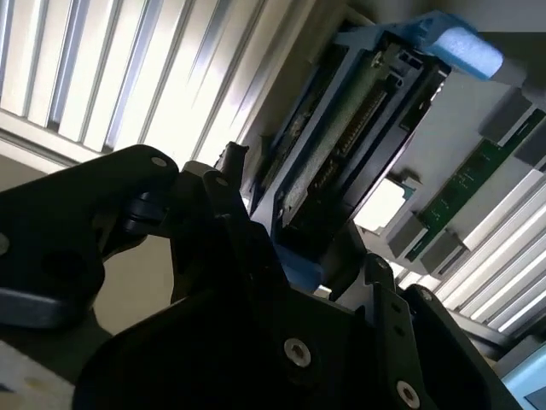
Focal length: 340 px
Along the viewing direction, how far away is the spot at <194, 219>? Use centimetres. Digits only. 9.7
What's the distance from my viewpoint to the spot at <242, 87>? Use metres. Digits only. 0.234
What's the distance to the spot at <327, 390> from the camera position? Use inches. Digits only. 2.5
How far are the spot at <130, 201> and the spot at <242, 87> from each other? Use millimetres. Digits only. 168
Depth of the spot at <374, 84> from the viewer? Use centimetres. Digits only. 9.3
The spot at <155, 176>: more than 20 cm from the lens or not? no
